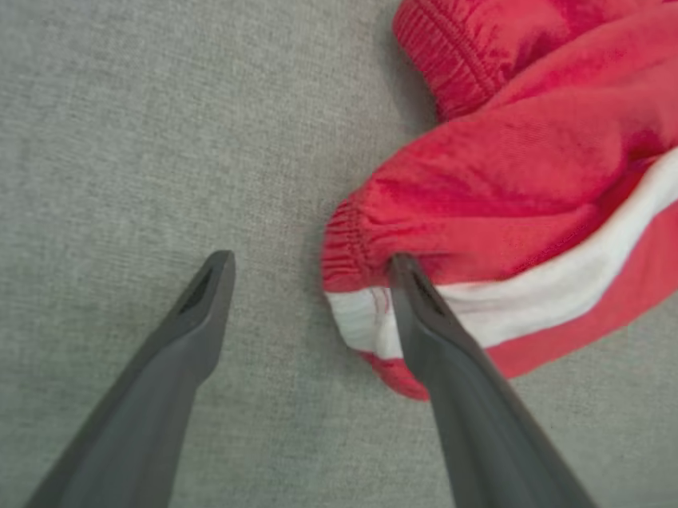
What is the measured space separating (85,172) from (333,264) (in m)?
0.07

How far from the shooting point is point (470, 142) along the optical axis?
0.11m

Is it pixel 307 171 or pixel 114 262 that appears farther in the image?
pixel 307 171

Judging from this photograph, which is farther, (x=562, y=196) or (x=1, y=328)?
(x=562, y=196)

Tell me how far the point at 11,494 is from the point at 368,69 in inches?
6.61

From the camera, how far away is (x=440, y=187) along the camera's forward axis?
0.377 feet

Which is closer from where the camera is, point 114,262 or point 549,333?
point 114,262

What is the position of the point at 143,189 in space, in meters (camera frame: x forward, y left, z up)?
(0.104, 0.055, 0.018)

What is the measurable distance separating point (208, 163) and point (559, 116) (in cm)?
10.4

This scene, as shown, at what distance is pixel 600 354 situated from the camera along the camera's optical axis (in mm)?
183

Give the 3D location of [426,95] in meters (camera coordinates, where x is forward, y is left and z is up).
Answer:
(0.155, -0.034, 0.063)

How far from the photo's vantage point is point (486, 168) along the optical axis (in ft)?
0.38

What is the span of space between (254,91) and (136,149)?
0.04 metres

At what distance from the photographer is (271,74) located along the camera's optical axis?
0.13 m

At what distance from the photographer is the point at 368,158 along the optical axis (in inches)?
5.46

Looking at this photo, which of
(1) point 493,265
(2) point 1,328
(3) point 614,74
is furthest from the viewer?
(3) point 614,74

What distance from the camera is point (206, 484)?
0.350 feet

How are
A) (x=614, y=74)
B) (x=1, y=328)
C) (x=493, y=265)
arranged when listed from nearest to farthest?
(x=1, y=328), (x=493, y=265), (x=614, y=74)

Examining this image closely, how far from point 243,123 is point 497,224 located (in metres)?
0.08

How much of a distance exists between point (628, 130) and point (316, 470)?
5.69 inches

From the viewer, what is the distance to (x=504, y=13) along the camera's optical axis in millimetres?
131

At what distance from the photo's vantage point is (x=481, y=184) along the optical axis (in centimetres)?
11.6

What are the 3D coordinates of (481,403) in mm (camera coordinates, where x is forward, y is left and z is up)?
(70, -24, -25)
